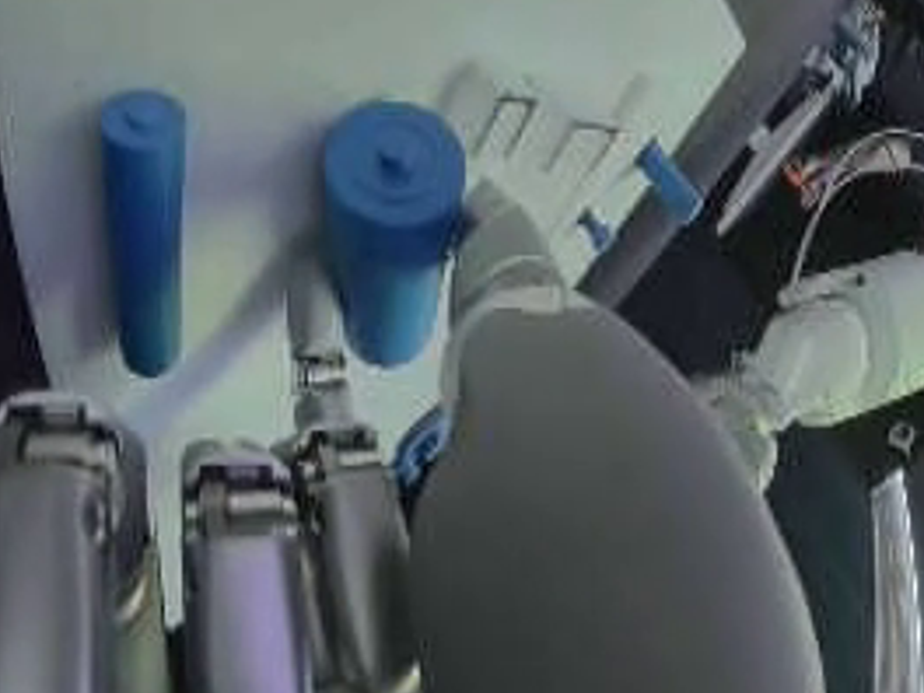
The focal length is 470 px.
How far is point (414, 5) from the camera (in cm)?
9.2
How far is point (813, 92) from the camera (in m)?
1.065
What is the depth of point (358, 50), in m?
0.092
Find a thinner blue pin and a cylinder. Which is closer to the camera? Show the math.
Thinner blue pin: pixel (138, 218), depth ≈ 6.7 cm
Cylinder: pixel (393, 218), depth ≈ 10.0 cm
Depths: 6.7 < 10.0
Closer to the camera: thinner blue pin
